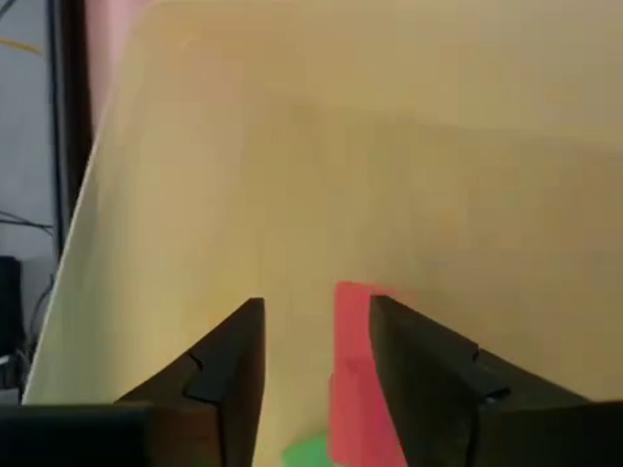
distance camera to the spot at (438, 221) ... 0.151 metres
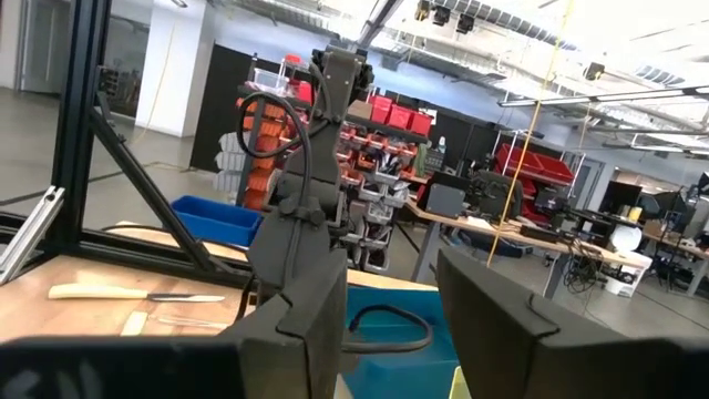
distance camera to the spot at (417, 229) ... 4.527 metres
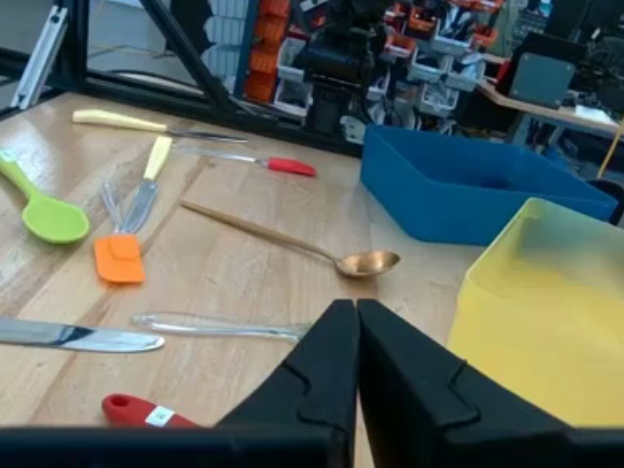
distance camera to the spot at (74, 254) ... 0.383 metres
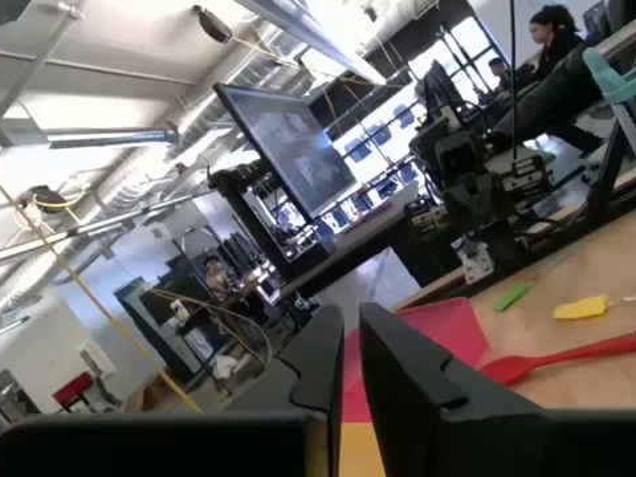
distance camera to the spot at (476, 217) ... 0.599 metres
